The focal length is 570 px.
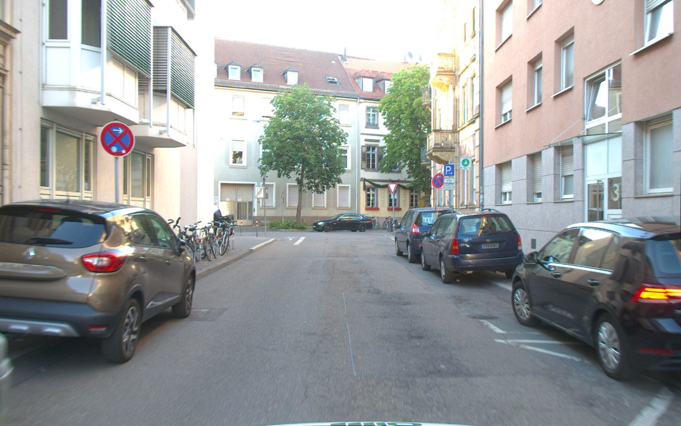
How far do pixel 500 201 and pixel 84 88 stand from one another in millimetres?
14836

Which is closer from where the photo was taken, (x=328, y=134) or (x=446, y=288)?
(x=446, y=288)

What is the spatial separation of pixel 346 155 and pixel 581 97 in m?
42.3

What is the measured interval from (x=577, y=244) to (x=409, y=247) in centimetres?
1158

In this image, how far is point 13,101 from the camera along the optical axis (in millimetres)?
10376

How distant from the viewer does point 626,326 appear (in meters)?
5.23

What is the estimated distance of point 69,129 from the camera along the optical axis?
12.7m

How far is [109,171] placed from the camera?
14.8 m

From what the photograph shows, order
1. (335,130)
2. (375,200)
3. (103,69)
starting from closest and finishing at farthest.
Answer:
(103,69), (335,130), (375,200)

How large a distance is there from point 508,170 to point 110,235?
1687 cm

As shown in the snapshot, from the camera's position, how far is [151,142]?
17098mm

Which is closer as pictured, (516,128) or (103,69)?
(103,69)

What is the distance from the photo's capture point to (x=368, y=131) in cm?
5646

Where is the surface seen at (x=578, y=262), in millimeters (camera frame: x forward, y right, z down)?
(6384, 2592, 566)

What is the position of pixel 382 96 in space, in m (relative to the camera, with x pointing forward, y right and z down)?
(57.21, 3.68, -10.79)

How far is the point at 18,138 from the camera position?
10.5m

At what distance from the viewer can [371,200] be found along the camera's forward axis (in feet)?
186

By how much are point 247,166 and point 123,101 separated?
39238mm

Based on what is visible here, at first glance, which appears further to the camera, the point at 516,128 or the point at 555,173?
the point at 516,128

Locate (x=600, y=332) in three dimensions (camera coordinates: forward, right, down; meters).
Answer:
(5.81, 2.58, 1.18)

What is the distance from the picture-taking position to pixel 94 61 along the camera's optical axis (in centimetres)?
1174

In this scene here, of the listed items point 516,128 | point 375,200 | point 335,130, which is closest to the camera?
point 516,128

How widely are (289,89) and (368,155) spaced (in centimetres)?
1017
